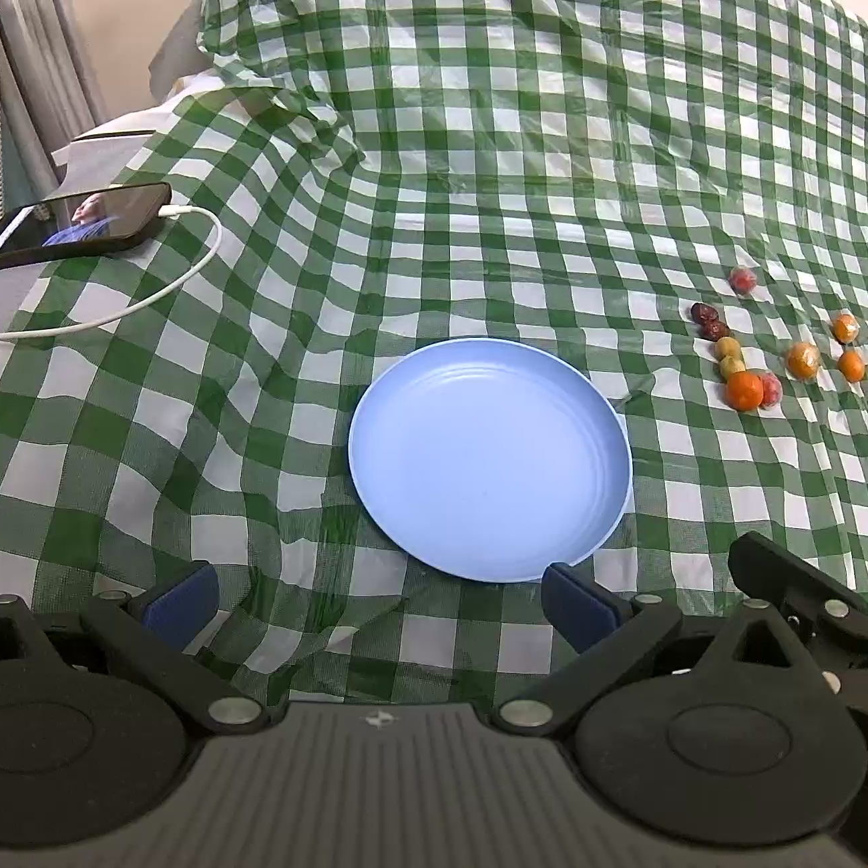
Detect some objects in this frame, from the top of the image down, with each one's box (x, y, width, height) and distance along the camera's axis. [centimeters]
red fruit: [728, 266, 29, 28]; 44.1 cm
red fruit: [690, 302, 29, 22]; 42.2 cm
red fruit: [701, 320, 29, 22]; 41.1 cm
yellow fruit: [714, 337, 28, 23]; 39.1 cm
light blue plate: [349, 338, 283, 244]; 35.1 cm
orange fruit: [786, 342, 34, 37]; 36.9 cm
yellow fruit: [718, 356, 28, 25]; 37.9 cm
orange fruit: [725, 371, 38, 40]; 35.6 cm
red fruit: [760, 371, 22, 36]; 35.4 cm

